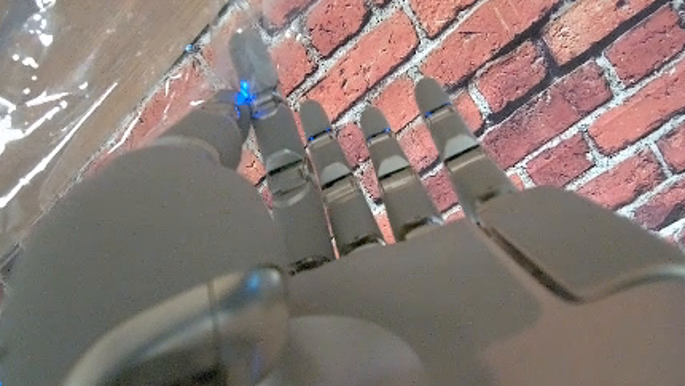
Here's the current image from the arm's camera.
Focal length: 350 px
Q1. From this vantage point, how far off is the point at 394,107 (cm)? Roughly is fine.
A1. 50 centimeters

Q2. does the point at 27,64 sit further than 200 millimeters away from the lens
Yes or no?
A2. Yes

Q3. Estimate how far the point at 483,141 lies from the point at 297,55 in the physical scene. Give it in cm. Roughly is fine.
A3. 29 centimeters

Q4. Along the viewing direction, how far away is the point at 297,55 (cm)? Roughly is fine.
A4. 48 centimeters

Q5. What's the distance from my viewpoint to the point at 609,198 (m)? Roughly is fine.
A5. 0.53 meters

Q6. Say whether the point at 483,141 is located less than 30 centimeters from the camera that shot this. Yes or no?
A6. No

